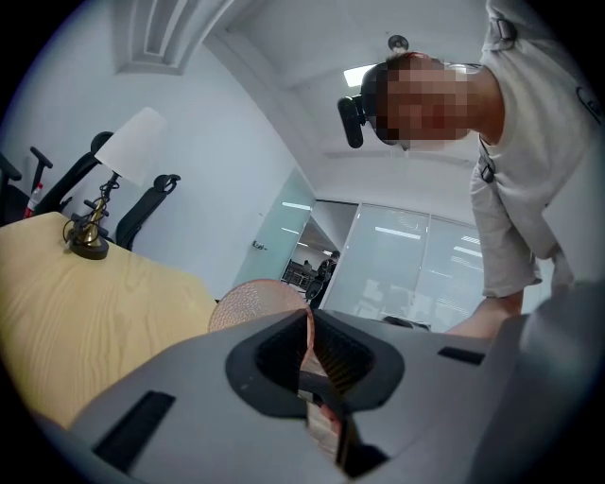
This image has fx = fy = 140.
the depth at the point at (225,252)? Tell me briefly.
1.60 meters, roughly.
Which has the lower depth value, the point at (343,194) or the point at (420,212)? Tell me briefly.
That would be the point at (420,212).
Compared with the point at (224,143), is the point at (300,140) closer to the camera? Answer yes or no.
no
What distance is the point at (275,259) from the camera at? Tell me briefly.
Close to 2.29 meters.
